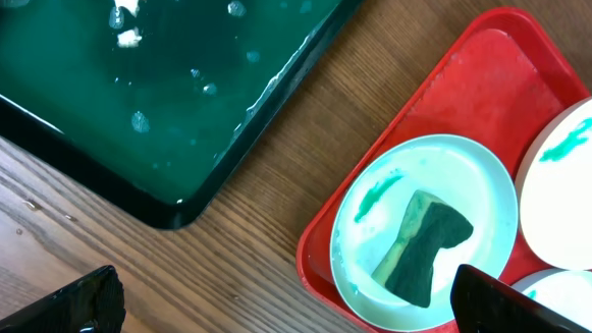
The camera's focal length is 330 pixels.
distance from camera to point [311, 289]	0.283 m.
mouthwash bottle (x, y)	No mouthwash bottle visible.
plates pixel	[471, 176]
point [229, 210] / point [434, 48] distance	0.220 m.
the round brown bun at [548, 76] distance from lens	No round brown bun visible.
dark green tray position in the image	[165, 95]
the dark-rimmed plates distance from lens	No dark-rimmed plates visible.
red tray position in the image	[471, 85]
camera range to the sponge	0.285 m.
